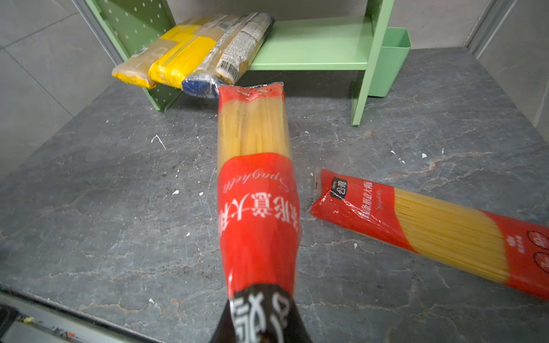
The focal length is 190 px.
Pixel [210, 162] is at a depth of 40.0 centimeters.
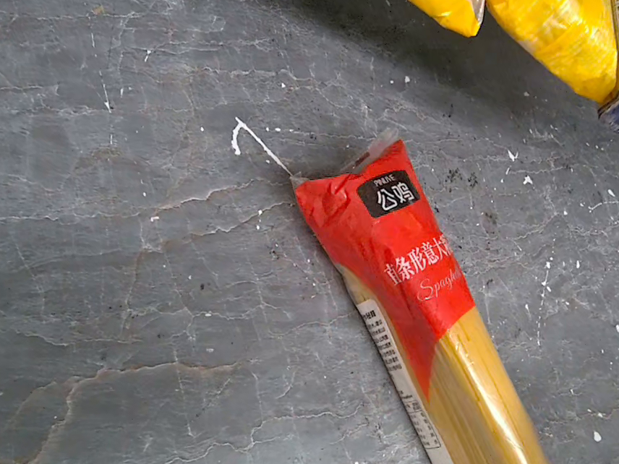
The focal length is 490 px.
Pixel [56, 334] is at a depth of 24.1 centimeters.
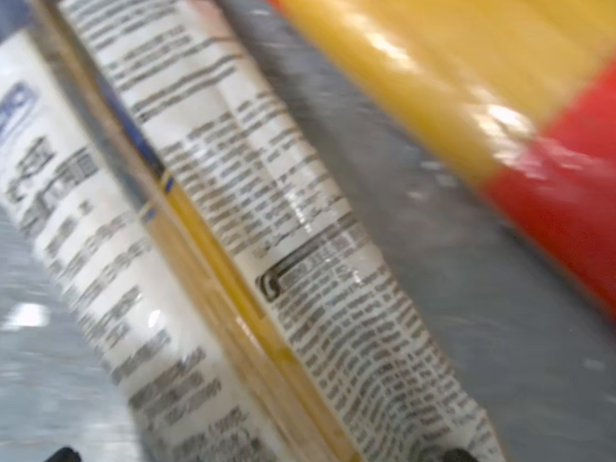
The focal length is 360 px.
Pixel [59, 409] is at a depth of 10.6 centimeters.
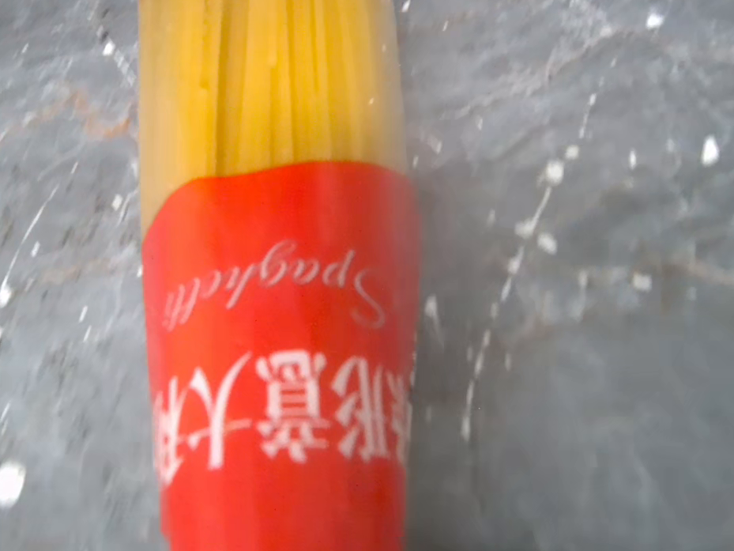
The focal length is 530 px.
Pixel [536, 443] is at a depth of 11.7 centimeters.
